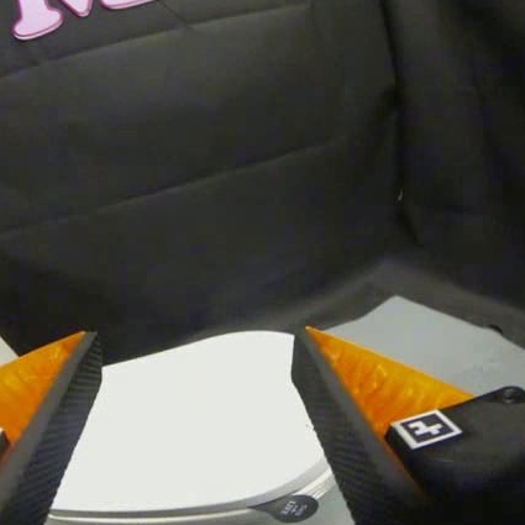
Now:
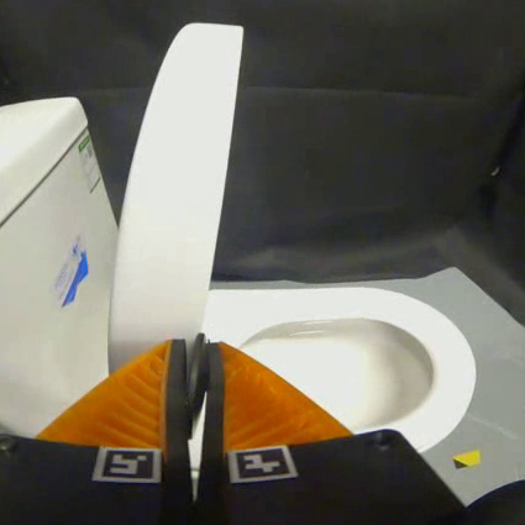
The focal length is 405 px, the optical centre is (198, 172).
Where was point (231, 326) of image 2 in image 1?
[125, 418]
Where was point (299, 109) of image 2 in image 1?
[167, 207]
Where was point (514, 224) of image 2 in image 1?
[443, 238]
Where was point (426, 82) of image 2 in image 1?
[280, 143]
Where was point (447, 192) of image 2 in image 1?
[357, 233]
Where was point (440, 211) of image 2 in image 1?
[360, 253]
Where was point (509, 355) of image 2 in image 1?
[479, 361]
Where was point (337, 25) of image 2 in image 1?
[170, 122]
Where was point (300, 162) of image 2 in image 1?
[192, 253]
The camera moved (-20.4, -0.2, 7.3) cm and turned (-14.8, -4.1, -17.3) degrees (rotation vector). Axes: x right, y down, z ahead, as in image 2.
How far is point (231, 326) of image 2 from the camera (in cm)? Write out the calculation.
Match in image 1: (125, 418)
Lens distortion: too large to triangulate
Estimated depth ~ 48.4 cm
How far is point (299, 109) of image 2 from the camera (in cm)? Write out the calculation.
Match in image 1: (167, 207)
Lens distortion: too large to triangulate
Estimated depth ~ 81.8 cm
